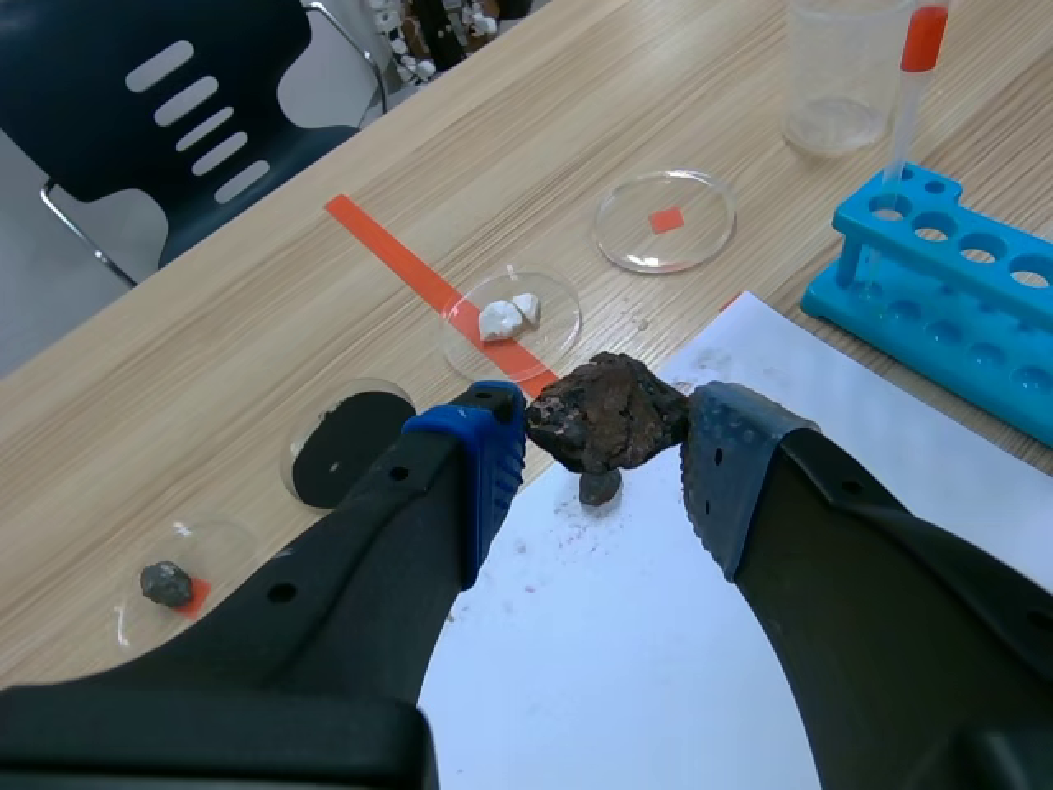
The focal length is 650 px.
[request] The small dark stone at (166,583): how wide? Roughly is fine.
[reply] 3 cm.
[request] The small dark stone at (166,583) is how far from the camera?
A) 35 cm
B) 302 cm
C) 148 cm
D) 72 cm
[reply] A
